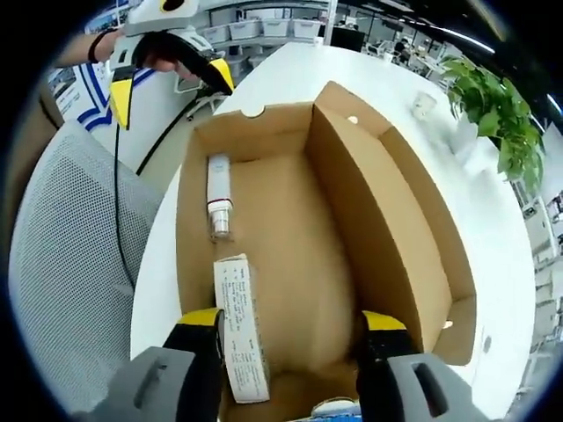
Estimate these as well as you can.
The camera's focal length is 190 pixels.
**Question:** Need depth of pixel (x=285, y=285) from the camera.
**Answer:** 0.190 m

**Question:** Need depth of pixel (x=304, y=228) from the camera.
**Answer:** 0.219 m

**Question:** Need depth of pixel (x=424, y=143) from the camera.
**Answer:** 0.329 m

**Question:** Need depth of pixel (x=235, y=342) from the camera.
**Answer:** 0.100 m

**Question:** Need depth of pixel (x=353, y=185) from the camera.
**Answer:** 0.166 m

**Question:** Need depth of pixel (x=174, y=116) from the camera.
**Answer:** 1.442 m

